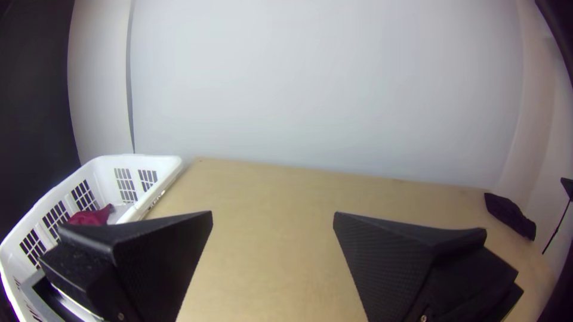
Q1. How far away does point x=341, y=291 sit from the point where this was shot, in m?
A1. 0.238 metres

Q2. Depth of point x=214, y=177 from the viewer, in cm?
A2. 48.6 centimetres

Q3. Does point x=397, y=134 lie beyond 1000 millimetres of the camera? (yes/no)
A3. no

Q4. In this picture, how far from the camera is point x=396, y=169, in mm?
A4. 647 millimetres

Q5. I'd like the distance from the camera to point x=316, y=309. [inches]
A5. 8.4 inches

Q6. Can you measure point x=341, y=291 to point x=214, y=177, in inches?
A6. 14.7 inches

